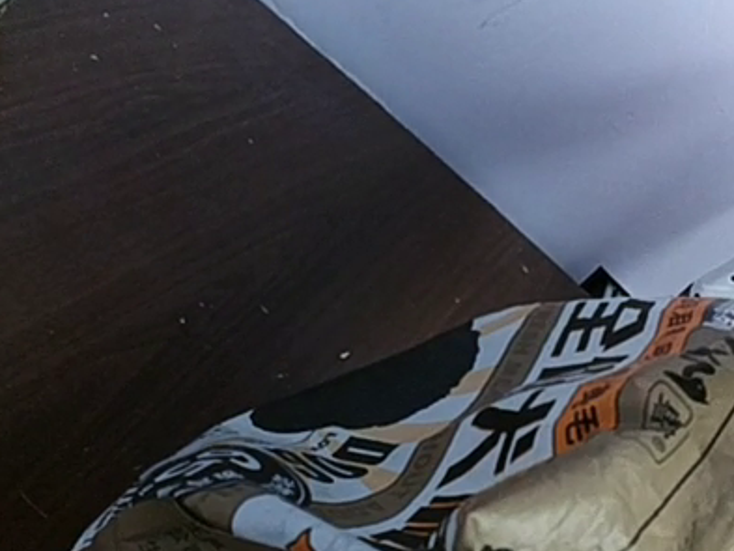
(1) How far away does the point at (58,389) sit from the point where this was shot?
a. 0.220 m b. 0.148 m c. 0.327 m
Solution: c. 0.327 m
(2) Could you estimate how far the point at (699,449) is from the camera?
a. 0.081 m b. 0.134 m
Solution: b. 0.134 m
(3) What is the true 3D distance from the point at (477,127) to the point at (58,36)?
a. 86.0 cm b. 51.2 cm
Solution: b. 51.2 cm
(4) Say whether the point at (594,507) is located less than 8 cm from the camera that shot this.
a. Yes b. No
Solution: b. No
